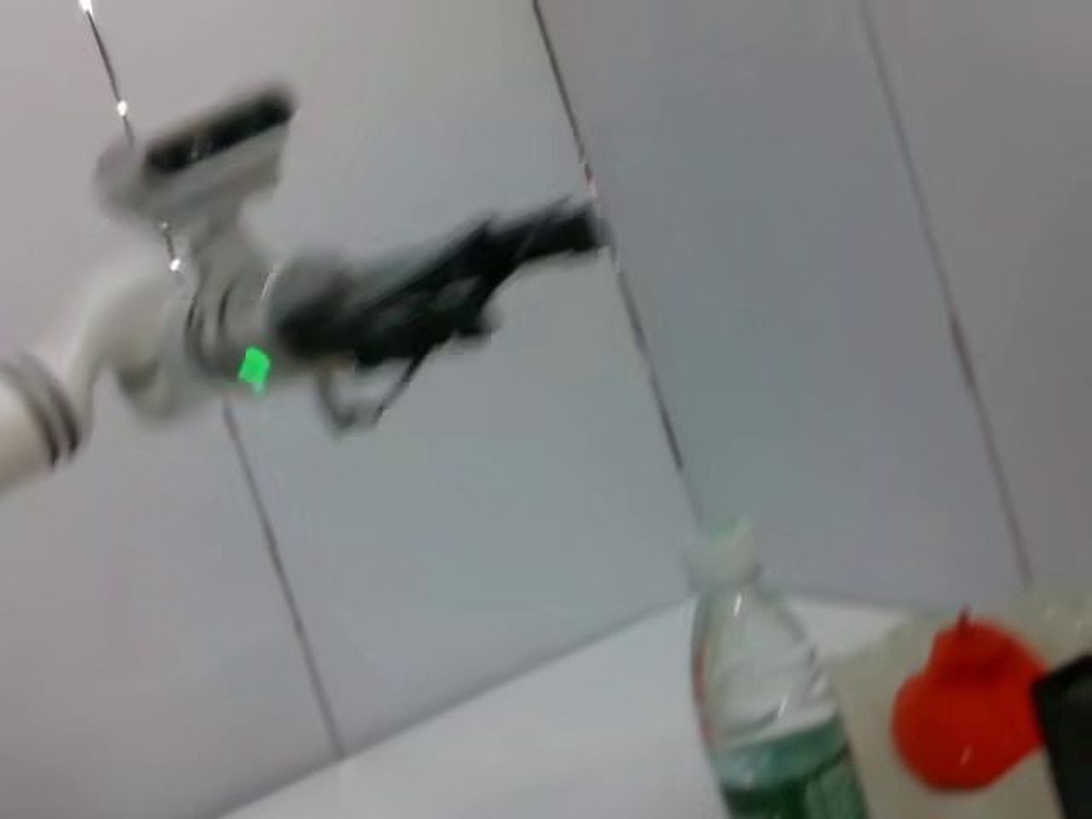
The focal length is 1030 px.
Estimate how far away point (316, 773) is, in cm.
92.4
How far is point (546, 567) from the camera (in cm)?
102.8
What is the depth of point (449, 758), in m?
0.834
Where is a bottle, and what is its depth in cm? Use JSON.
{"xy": [768, 708], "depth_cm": 42.8}
